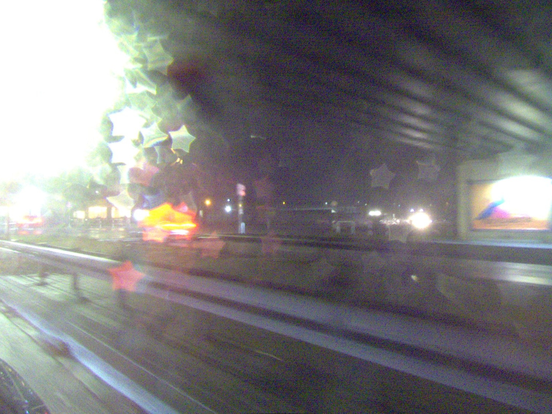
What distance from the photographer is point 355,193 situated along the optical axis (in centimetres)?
2946

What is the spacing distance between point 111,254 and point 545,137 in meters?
19.6

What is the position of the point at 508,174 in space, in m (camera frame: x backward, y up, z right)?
(-18.81, 1.76, 12.90)

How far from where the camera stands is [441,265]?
10.7m

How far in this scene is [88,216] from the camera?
53.1 metres

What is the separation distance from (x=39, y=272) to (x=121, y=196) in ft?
153

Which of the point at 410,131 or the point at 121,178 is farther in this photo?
the point at 121,178

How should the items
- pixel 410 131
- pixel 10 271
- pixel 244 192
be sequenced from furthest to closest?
pixel 244 192 > pixel 410 131 > pixel 10 271

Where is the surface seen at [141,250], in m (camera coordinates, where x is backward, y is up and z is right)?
(-14.25, -1.75, -5.49)

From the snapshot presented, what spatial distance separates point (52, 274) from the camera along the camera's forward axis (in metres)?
8.17

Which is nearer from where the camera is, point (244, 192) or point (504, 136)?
point (504, 136)

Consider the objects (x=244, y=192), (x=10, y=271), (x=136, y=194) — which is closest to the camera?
(x=10, y=271)

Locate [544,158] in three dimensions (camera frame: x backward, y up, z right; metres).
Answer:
(-17.73, 2.46, 14.04)

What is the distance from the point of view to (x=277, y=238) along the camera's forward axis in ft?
34.8

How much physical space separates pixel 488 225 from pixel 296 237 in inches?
581

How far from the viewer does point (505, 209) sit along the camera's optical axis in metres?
18.8

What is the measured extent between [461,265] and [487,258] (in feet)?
14.4

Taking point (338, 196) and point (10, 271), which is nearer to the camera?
point (10, 271)

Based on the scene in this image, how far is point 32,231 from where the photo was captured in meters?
33.8

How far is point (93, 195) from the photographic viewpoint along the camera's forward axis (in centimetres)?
5317

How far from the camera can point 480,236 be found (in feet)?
64.7

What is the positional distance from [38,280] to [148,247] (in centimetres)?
827

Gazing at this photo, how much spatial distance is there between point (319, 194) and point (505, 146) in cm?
1474
